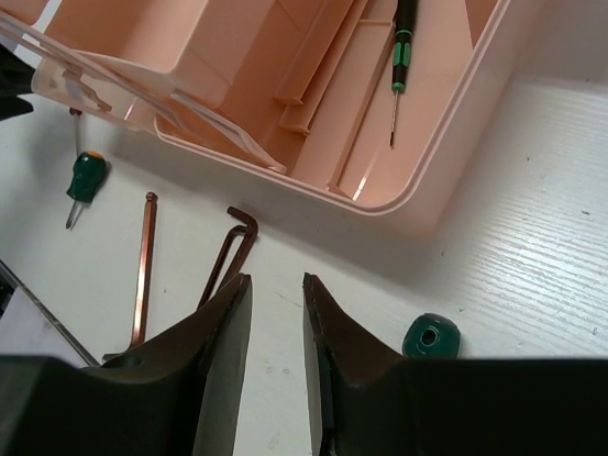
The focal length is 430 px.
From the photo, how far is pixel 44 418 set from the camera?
0.113ft

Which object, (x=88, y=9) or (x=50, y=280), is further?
(x=50, y=280)

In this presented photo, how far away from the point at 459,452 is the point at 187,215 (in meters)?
0.426

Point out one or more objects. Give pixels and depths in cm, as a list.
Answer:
- thin green-and-black driver (401, 33): 35.9 cm

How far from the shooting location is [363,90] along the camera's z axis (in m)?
0.364

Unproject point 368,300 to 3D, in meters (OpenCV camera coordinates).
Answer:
(0.048, 0.054, 0.321)

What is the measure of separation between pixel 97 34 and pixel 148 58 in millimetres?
57

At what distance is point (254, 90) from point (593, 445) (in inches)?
14.93

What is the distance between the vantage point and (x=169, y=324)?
0.403m

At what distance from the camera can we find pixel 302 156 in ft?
1.215

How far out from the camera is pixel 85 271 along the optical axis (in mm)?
483

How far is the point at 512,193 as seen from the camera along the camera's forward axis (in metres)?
0.297

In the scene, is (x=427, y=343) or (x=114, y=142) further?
(x=114, y=142)

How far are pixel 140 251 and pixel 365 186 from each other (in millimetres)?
254

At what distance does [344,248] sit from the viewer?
343 mm

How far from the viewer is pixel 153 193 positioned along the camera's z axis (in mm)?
461

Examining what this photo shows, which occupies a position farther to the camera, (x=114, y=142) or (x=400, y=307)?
(x=114, y=142)

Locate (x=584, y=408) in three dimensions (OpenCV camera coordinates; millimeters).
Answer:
(21, 13, 32)
